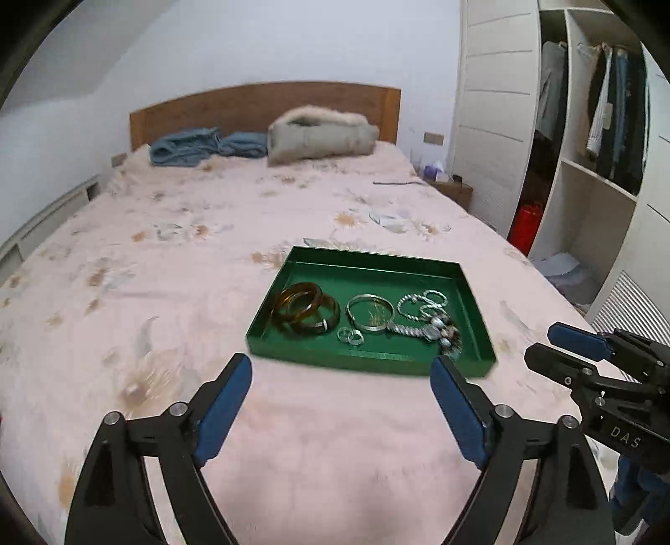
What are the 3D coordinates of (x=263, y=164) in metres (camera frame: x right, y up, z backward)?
(-0.369, 0.572, -1.090)

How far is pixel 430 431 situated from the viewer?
0.222 metres

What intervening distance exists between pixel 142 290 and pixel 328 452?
15.95 inches

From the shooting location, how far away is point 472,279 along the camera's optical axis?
440 millimetres

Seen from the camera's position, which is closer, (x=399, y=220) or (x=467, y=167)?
(x=399, y=220)

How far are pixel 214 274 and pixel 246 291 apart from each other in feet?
0.273

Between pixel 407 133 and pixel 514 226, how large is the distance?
0.947 meters

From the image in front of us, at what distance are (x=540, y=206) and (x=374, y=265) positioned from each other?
4.577 feet

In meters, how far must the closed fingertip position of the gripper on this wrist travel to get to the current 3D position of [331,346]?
0.184

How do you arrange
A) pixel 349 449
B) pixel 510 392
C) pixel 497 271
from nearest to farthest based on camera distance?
pixel 349 449 < pixel 510 392 < pixel 497 271

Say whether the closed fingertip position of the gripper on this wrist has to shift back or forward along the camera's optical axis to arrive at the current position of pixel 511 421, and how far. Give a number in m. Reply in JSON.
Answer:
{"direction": "back", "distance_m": 0.069}

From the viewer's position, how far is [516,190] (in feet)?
3.661

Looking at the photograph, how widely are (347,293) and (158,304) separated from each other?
0.309 metres

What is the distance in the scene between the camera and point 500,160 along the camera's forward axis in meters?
1.182

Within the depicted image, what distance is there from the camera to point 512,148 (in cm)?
105.3

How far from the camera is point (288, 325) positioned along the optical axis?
333 mm

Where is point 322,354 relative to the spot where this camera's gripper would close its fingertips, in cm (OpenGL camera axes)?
(-2.0, -3.9, -14.1)

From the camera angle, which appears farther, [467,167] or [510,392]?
[467,167]

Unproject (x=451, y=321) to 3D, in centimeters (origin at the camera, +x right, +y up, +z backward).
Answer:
(15.7, -5.1, -34.2)

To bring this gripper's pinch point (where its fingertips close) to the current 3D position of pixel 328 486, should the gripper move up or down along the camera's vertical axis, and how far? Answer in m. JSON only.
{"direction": "down", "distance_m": 0.143}

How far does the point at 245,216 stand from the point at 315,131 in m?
0.697

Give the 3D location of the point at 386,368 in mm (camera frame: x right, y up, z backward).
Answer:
(51, -92, -274)

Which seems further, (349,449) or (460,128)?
(460,128)

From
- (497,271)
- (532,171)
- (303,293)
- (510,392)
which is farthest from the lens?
(532,171)

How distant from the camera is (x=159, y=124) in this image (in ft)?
3.707

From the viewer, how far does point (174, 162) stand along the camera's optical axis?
1.030m

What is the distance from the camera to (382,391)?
26.2cm
